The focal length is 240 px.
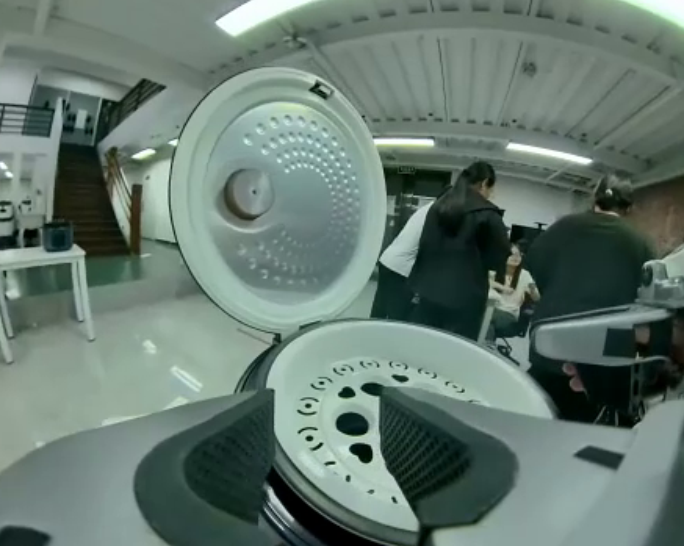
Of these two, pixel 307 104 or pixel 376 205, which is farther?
pixel 376 205

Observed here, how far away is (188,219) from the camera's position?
0.144 m

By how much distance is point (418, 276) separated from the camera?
1.349 meters

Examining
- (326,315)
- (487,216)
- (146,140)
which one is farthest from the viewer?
(146,140)

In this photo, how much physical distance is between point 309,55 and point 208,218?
250.0 cm

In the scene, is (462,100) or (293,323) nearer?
(293,323)

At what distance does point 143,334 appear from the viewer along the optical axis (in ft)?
5.474

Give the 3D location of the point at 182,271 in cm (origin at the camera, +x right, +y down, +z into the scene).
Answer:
(-216.5, -2.4, 282.3)

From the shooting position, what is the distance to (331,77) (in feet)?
7.568

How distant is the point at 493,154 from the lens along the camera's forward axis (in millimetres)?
3425

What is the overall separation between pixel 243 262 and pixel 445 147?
4.502 meters

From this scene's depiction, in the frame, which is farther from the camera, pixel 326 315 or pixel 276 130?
pixel 326 315

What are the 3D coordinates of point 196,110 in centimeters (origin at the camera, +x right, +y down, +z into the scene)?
(-10.0, -11.4, 12.8)

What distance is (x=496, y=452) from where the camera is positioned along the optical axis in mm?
44

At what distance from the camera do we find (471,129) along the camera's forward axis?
113.42 inches

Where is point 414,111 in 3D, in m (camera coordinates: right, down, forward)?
(1.033, -2.267, 2.901)

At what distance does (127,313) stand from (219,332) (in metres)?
1.103

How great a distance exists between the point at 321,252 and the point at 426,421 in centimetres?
21.9

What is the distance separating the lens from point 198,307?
236.6 cm

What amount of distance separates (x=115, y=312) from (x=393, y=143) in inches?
158.36

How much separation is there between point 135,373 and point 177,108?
3.965 meters

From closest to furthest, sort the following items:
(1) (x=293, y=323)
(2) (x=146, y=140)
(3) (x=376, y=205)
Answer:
(1) (x=293, y=323), (3) (x=376, y=205), (2) (x=146, y=140)

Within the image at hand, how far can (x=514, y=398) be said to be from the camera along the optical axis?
15.5 centimetres
